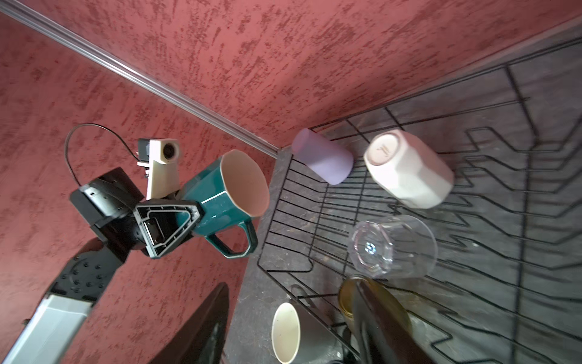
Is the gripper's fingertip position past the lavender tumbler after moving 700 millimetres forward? Yep
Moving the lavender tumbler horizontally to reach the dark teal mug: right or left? Left
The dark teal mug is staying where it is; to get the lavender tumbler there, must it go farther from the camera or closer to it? Closer
